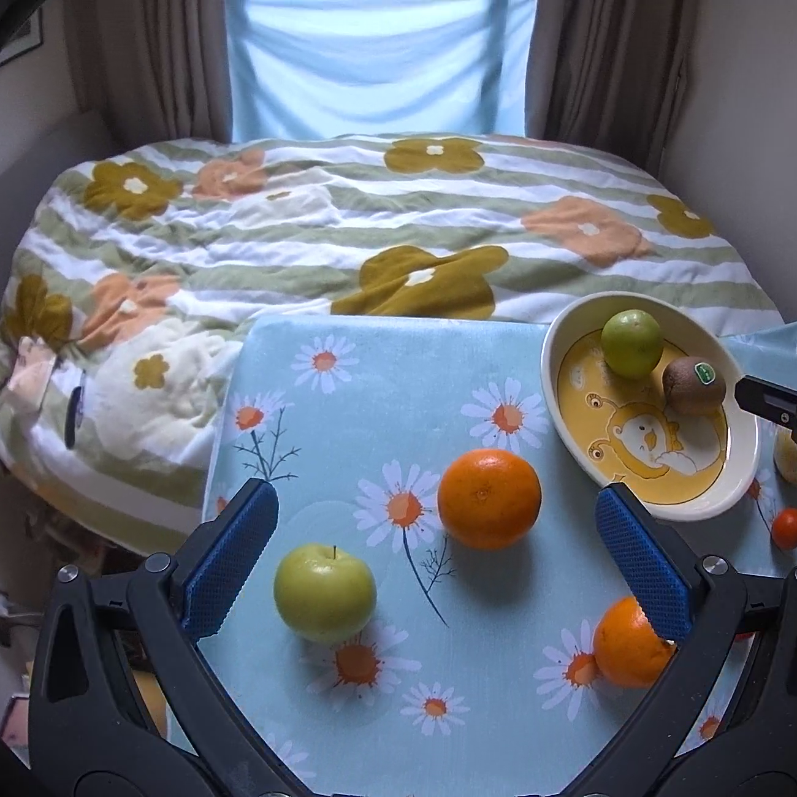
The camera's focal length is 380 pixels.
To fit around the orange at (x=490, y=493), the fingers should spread 5.5 centimetres.
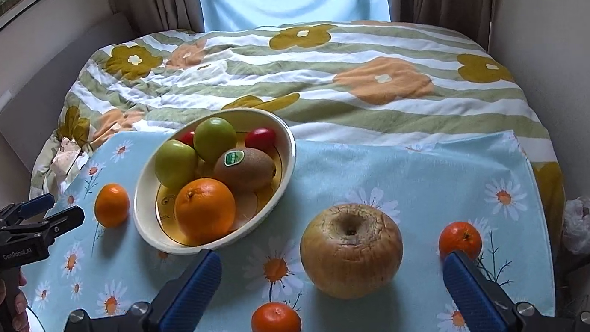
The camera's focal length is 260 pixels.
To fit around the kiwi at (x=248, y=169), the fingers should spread 4.2 centimetres.
